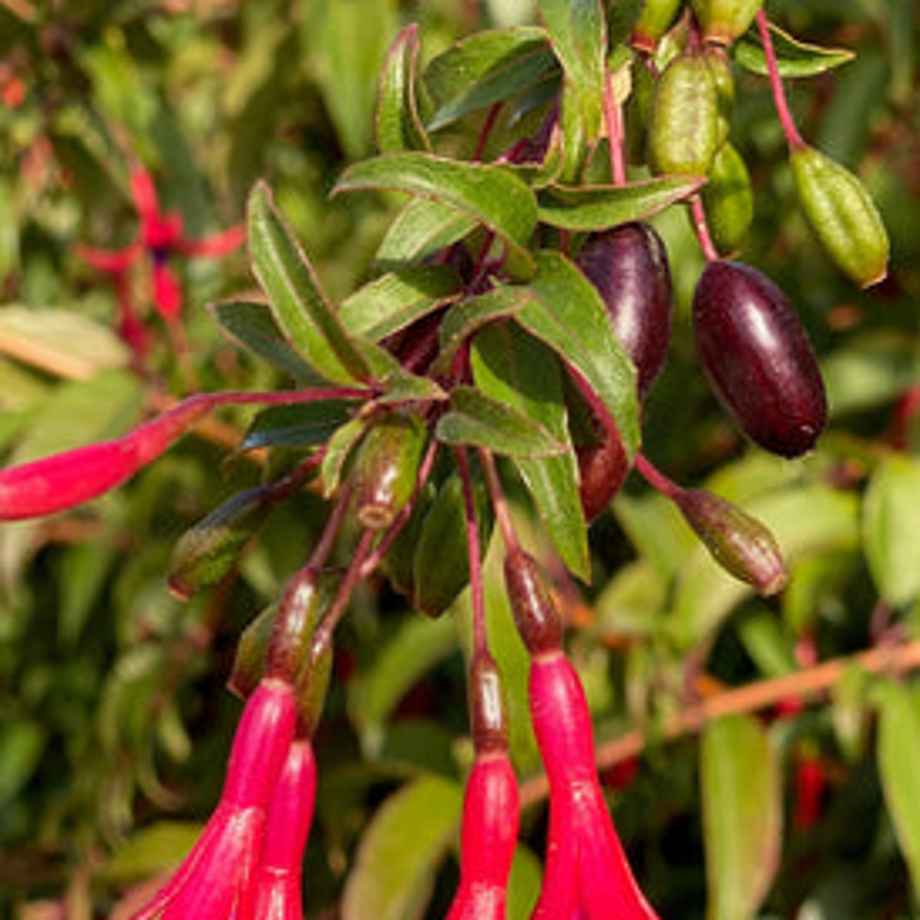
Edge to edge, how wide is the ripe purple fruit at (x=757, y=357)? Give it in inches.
0.4 inches
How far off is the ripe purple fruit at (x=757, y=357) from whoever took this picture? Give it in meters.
0.256 meters
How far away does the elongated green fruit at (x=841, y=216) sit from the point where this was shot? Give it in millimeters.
264 millimeters
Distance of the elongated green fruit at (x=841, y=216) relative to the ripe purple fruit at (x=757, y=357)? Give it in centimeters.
1.7 centimeters
